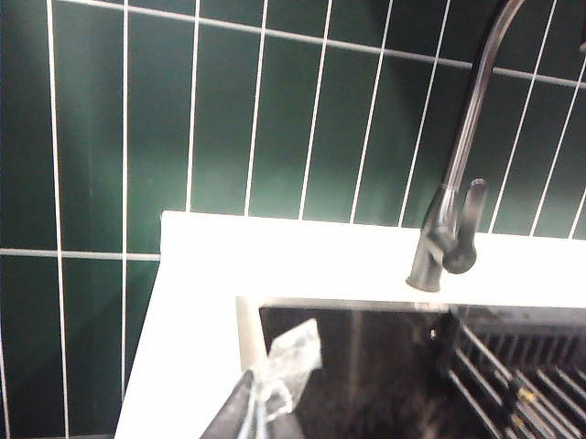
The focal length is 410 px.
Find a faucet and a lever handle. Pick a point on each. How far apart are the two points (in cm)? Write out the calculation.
Faucet: pixel (449, 229), depth ≈ 52.5 cm
Lever handle: pixel (459, 260), depth ≈ 48.2 cm
Offset in the image plane ≈ 3.5 cm
Depth offset = 52.5 − 48.2 = 4.3 cm
Total distance = √(offset in the image plane² + depth offset²) = √(3.5² + 4.3²) = 5.5 cm
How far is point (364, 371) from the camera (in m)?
0.51
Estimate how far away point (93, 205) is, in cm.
51.8
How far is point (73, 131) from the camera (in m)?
0.49
